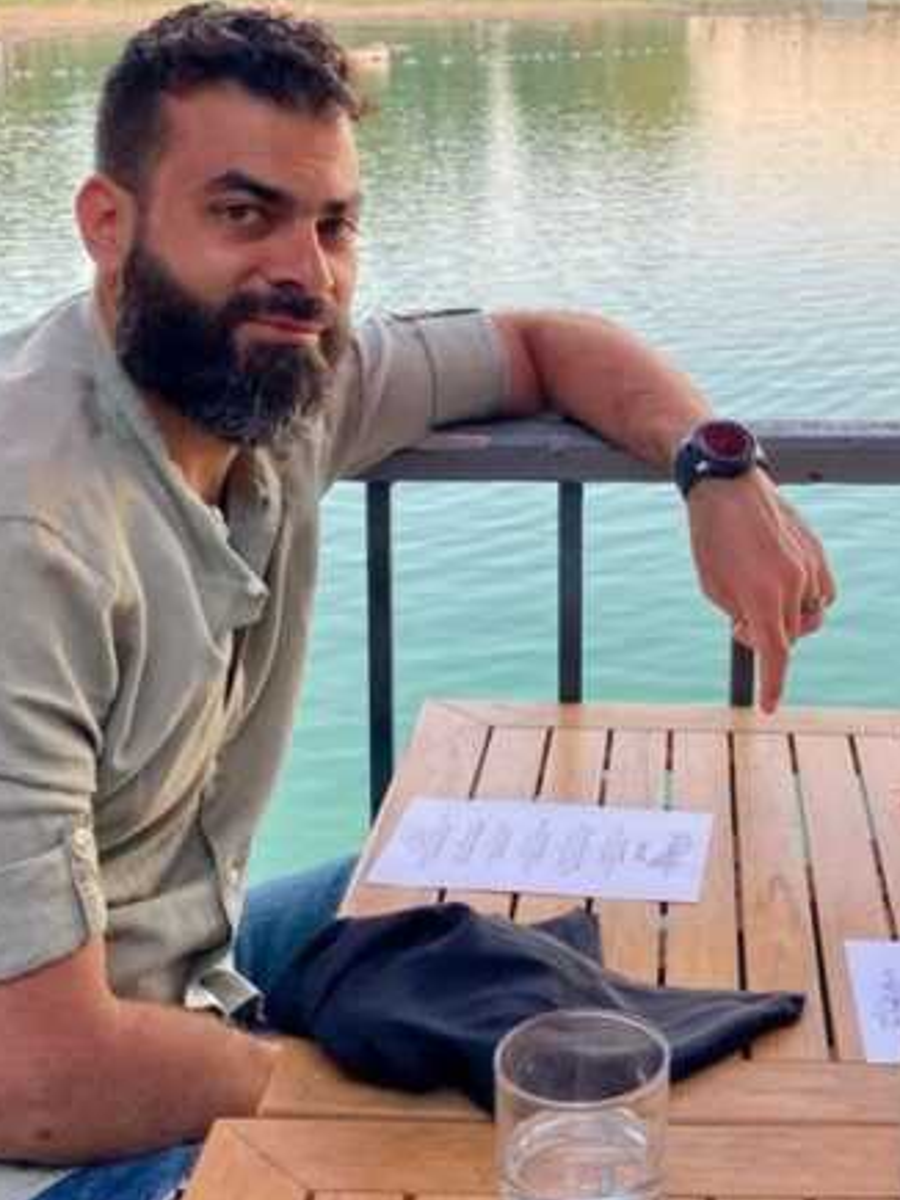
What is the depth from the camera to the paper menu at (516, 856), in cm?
153.9
